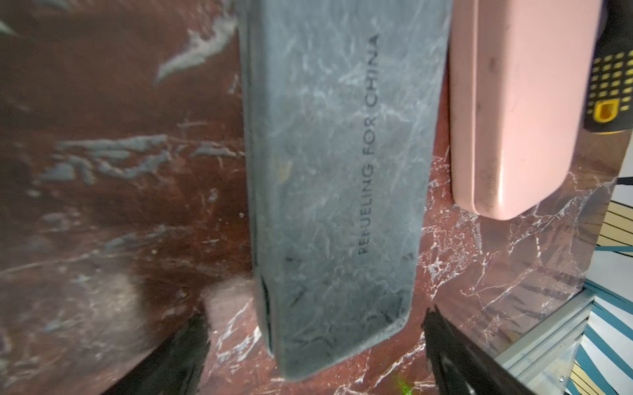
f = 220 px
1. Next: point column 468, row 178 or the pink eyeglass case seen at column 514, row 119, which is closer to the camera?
The pink eyeglass case seen at column 514, row 119 is in front.
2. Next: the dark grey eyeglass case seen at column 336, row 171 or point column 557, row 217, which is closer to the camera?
The dark grey eyeglass case seen at column 336, row 171 is in front.
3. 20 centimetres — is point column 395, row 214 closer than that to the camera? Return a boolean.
true
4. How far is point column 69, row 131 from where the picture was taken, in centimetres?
Looks like 6.9 centimetres.
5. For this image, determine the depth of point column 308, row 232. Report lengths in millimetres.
Roughly 70 millimetres from the viewpoint.
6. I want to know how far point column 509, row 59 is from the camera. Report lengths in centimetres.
Somewhere near 9.4 centimetres.
